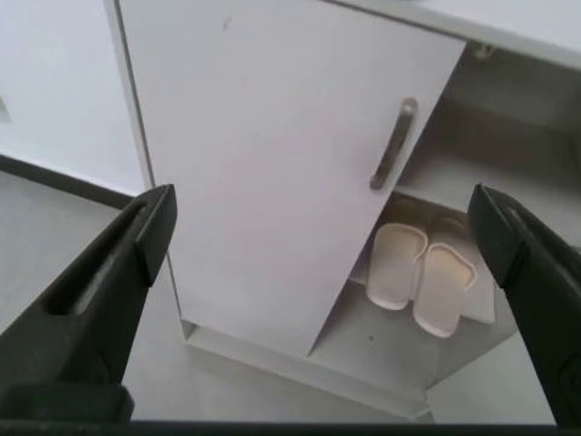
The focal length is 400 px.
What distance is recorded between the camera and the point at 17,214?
1.021m

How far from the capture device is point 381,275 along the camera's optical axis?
63.8cm

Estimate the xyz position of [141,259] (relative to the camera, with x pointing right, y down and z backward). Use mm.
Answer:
(-37, 10, -99)

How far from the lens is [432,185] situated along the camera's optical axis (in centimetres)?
48.2

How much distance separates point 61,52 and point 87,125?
0.166 m

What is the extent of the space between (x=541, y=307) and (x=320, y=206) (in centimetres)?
33.1

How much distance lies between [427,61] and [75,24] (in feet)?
2.195

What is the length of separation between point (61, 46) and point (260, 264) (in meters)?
0.575

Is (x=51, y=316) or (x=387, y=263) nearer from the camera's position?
(x=51, y=316)

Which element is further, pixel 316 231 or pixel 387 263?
pixel 387 263

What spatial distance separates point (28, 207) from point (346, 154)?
0.998 meters

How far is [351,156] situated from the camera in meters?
0.357

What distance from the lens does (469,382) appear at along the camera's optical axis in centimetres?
62.4

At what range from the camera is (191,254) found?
56.4 cm

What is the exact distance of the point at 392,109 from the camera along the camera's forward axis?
1.022 ft

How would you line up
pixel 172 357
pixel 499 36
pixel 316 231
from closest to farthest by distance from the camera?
1. pixel 499 36
2. pixel 316 231
3. pixel 172 357

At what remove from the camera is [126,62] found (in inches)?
13.42

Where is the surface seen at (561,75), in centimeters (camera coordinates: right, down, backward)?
(37.7, -19.9, -54.2)

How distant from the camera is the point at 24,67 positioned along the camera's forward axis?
2.619ft

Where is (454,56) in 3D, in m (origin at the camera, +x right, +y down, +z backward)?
(0.112, -0.111, -0.269)

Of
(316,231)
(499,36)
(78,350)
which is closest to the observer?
(78,350)

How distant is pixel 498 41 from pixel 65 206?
1.080 meters
